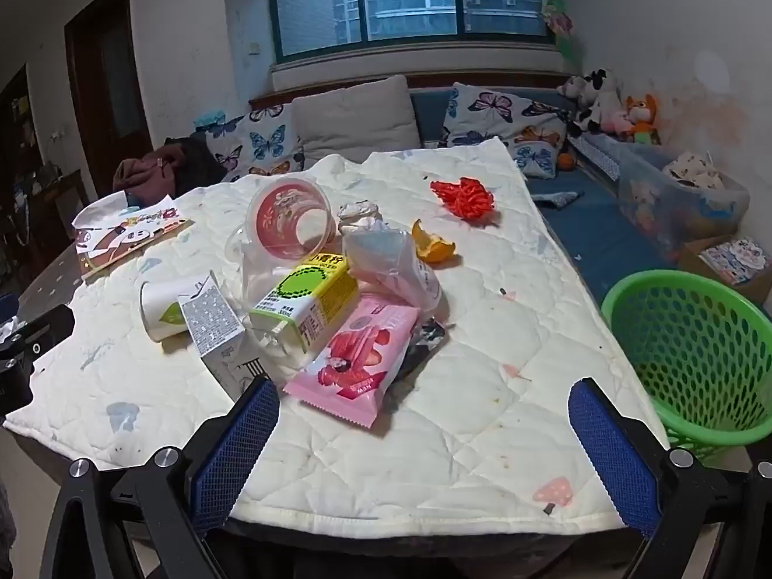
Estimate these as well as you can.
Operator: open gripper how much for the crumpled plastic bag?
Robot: roughly 0.050 metres
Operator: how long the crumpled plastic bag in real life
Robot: roughly 0.098 metres
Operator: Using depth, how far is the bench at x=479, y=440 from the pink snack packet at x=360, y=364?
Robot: roughly 0.098 metres
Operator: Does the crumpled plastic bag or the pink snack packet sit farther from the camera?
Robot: the crumpled plastic bag
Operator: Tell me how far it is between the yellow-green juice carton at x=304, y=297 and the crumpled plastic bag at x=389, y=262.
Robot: roughly 0.077 metres
